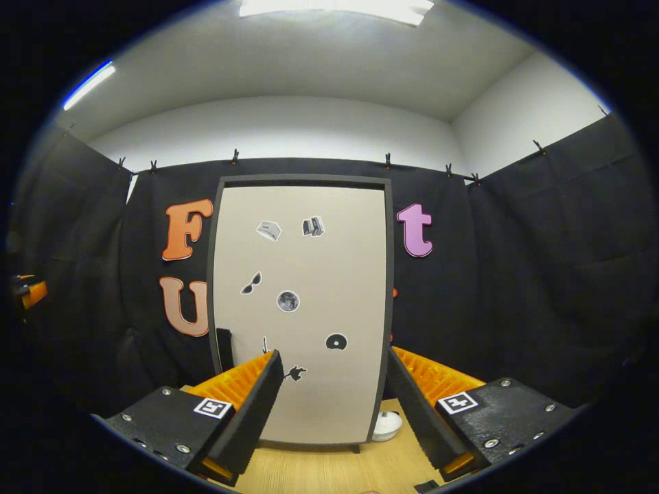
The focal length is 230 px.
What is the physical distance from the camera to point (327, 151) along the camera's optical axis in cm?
147.2

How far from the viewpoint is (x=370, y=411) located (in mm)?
383

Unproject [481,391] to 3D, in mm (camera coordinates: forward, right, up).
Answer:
(60, 69, -74)

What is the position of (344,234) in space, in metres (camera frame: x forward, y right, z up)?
(0.444, 0.030, 0.029)

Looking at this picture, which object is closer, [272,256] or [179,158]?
[272,256]

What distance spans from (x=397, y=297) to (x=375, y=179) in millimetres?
631

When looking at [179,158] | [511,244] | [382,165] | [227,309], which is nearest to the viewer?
[227,309]

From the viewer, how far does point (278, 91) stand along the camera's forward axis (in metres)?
1.537

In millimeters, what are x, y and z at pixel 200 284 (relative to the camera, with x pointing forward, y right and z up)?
(828, -562, -182)

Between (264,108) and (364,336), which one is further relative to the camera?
(264,108)

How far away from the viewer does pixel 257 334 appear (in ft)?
1.316

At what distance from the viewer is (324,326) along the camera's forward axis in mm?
412

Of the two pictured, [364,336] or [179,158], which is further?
[179,158]

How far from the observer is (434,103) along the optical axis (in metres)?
1.497

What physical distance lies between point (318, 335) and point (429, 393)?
35.8cm

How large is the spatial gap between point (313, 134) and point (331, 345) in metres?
1.647

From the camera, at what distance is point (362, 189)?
0.464 m

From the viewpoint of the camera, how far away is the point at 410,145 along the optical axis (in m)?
1.540

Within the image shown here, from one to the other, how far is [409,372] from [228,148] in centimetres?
180.9

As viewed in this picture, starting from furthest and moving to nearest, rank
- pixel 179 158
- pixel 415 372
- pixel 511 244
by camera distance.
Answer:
pixel 179 158 > pixel 511 244 > pixel 415 372

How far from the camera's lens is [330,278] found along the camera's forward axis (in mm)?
428

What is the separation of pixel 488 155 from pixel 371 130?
0.989 m

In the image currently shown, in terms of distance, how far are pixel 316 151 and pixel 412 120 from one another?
3.375ft
